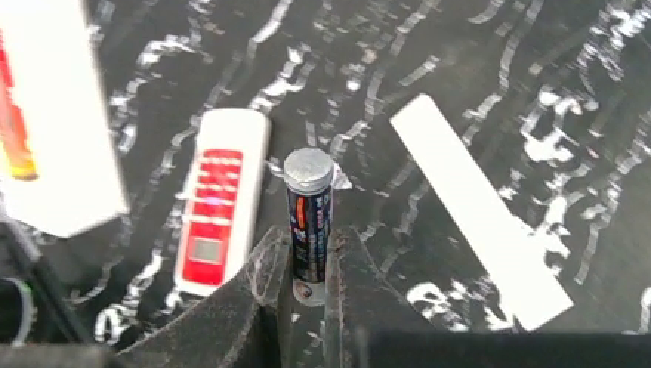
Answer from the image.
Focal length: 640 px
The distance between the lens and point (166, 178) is 51 centimeters.
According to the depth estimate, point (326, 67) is 45 centimeters from the camera.
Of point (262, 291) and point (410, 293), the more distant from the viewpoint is point (410, 293).
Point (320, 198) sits 13 centimeters from the camera.
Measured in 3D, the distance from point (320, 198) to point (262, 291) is 3 centimeters.
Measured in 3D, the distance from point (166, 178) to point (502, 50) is 28 centimeters.
